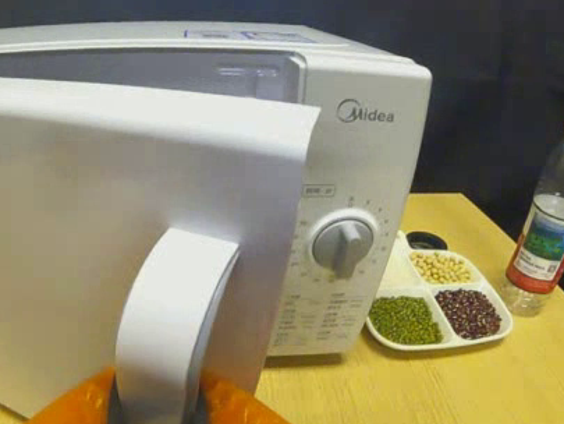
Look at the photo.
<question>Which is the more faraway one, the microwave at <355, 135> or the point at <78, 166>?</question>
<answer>microwave at <355, 135></answer>
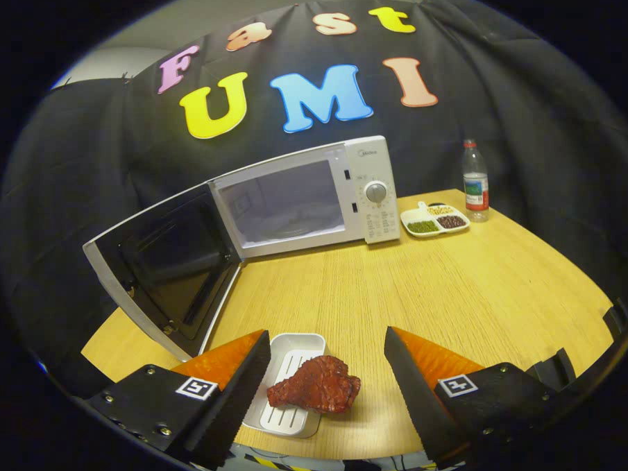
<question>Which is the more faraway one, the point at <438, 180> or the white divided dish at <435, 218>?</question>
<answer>point at <438, 180></answer>
